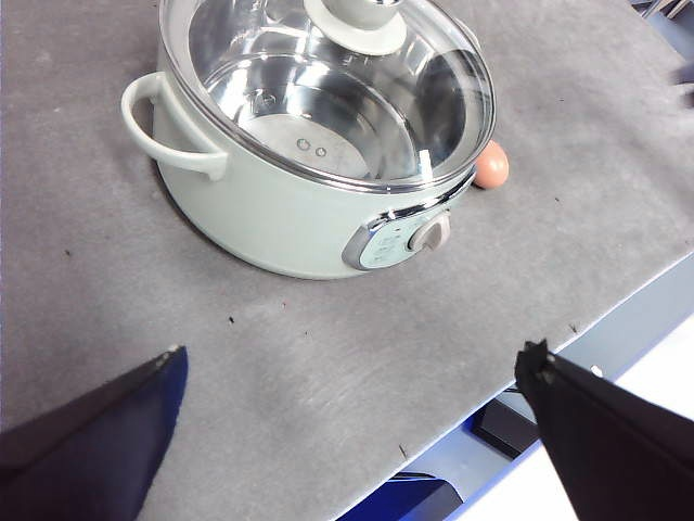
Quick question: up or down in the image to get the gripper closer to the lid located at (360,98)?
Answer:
up
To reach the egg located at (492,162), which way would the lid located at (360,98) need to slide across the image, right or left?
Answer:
right
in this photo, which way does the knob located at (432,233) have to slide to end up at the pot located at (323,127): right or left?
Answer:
left
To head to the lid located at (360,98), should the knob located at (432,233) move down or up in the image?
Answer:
up
